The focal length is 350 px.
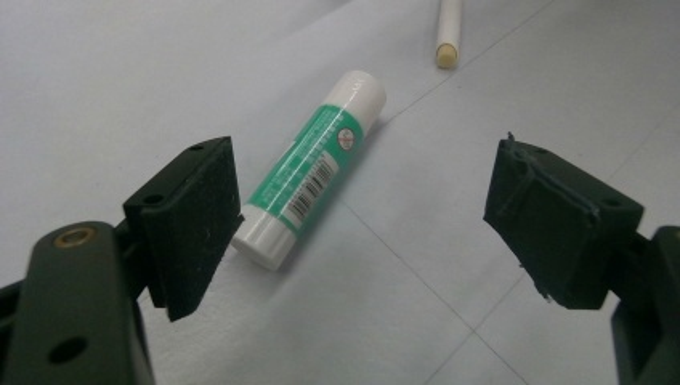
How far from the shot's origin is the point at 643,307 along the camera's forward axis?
62 millimetres

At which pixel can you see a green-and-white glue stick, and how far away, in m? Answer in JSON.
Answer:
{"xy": [310, 177], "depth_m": 0.138}

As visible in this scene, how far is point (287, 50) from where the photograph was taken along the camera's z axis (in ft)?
0.696

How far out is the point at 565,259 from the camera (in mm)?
75

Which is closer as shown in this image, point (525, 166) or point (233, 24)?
point (525, 166)

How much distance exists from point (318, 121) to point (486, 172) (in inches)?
3.18

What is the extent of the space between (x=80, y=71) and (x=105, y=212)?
0.111m

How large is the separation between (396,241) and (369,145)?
5.2cm

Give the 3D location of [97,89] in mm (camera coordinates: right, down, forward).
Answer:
(-143, -61, 204)

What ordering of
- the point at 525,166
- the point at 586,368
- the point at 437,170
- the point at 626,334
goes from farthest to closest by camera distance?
the point at 437,170
the point at 586,368
the point at 525,166
the point at 626,334

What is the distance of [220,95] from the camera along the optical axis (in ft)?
0.642

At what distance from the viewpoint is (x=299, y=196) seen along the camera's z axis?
0.134 metres

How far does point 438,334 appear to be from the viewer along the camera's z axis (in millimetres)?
127

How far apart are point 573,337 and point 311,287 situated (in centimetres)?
9.8

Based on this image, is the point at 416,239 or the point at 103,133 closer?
the point at 416,239

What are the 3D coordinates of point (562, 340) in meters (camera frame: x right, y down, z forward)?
(0.080, 0.053, 0.124)

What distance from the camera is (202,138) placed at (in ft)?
0.591

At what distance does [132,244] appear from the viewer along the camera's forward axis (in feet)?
0.243
